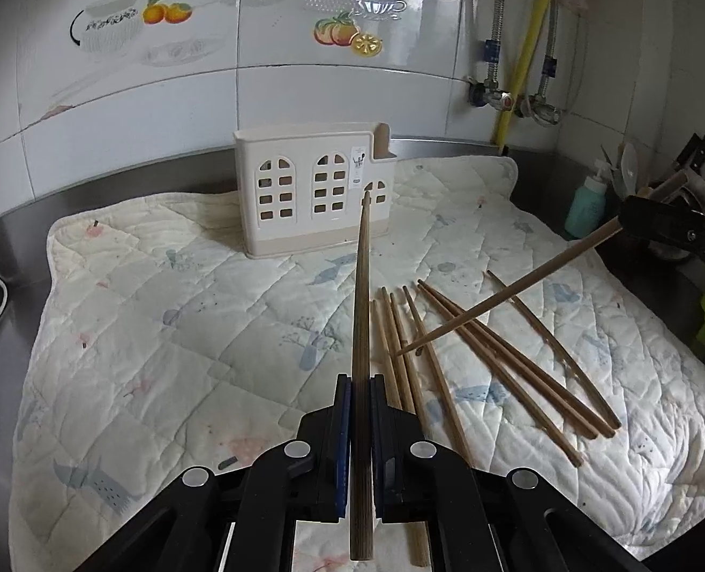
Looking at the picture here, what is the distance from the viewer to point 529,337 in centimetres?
29.2

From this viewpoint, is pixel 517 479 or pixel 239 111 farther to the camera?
pixel 239 111

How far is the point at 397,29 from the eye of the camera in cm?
36.7

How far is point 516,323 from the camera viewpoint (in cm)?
30.7

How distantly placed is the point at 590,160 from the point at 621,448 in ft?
1.95

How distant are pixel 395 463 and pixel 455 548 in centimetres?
3.0

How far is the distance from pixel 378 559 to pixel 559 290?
14.21 inches

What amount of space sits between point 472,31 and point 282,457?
601mm

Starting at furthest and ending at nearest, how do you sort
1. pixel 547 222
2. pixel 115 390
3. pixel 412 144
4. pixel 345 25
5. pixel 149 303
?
pixel 547 222 → pixel 412 144 → pixel 345 25 → pixel 149 303 → pixel 115 390

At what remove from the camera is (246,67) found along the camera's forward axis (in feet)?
1.12

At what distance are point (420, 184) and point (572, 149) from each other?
40.3 centimetres

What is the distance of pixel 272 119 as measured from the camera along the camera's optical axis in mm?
399

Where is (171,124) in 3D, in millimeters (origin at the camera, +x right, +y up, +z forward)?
(-236, 212, 345)

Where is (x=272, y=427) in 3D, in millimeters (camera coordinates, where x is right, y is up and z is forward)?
(-56, -97, 208)

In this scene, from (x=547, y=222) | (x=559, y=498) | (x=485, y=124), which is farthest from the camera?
(x=547, y=222)

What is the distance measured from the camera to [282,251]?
0.38 meters

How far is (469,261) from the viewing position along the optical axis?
15.67 inches

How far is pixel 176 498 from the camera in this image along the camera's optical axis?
5.6 centimetres

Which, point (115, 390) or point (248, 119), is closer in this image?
point (115, 390)

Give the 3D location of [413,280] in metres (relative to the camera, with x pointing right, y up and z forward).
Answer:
(0.067, 0.007, 0.358)

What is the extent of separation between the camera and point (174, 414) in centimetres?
20.6

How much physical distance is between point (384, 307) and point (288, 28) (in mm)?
373

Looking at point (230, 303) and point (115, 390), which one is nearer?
point (115, 390)
